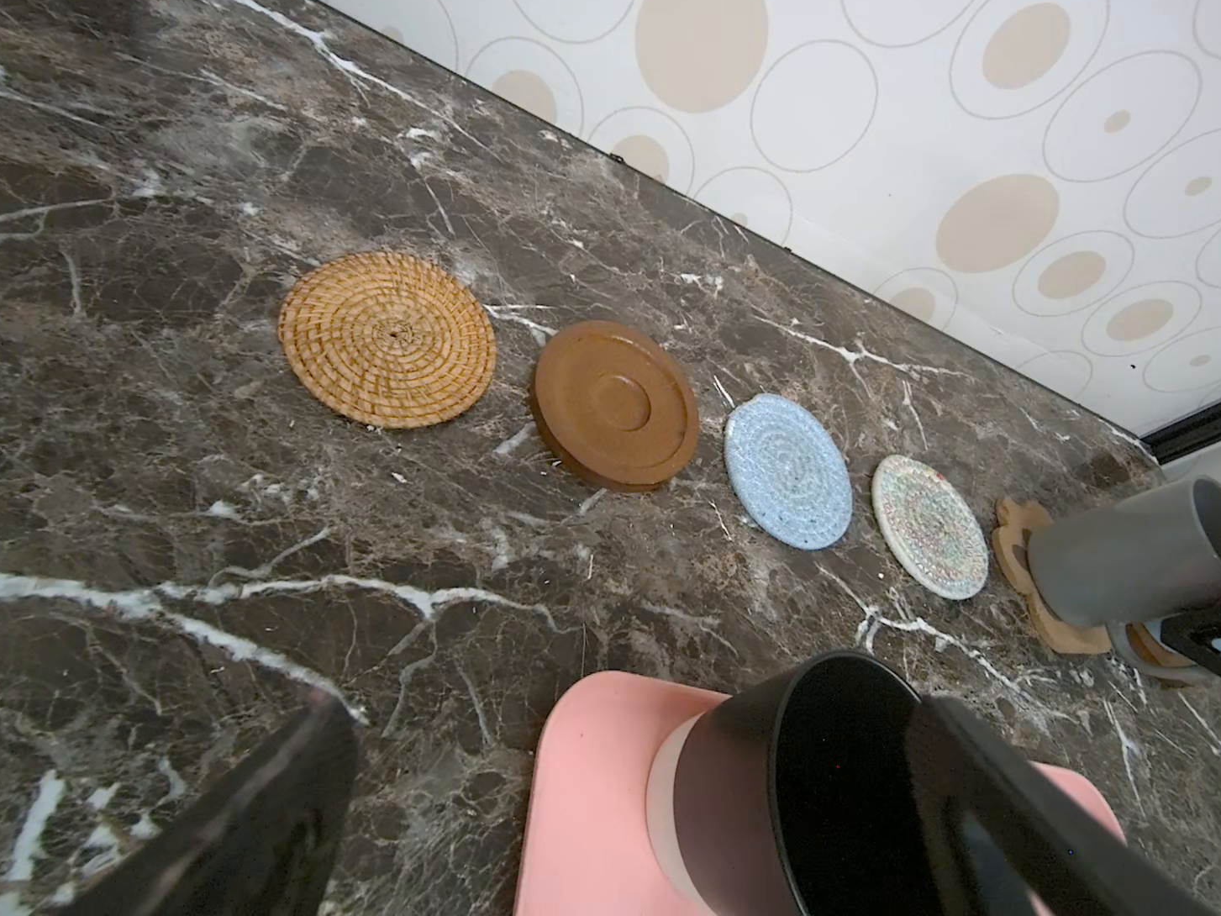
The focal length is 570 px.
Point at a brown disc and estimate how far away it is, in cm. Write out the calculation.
Location: (609, 396)
Opposite edges: (549, 342), (678, 471)
Apparent size = √((678 - 549)² + (471 - 342)²) = 182 px
Physical size ≈ 10.6 cm
Depth = focal length × physical size / apparent size = 570 × 10.6 / 182 = 33.2 cm
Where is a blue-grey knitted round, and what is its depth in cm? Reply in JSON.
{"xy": [788, 472], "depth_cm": 38.5}
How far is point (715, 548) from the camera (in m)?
0.34
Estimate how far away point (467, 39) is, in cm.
46.0
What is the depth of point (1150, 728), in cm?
43.5
